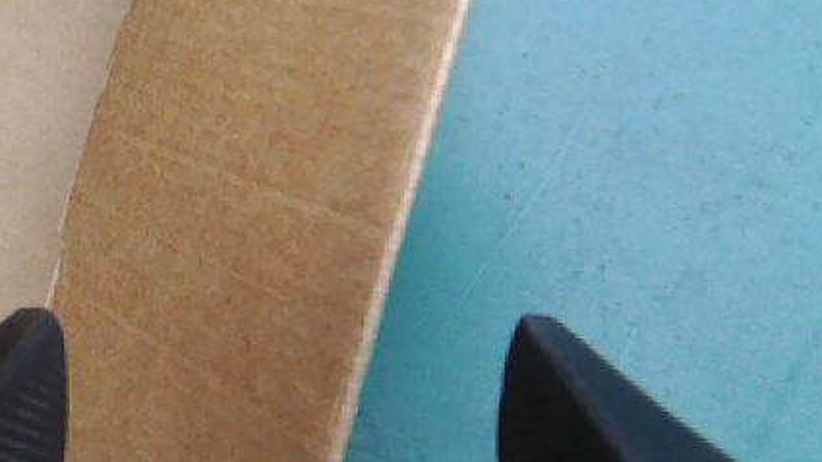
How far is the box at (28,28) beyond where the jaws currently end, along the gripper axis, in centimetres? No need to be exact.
roughly 17 cm

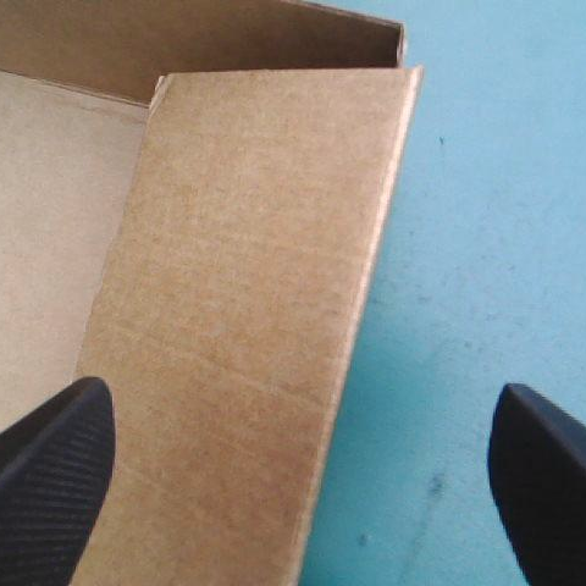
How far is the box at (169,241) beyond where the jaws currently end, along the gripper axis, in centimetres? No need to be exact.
roughly 8 cm

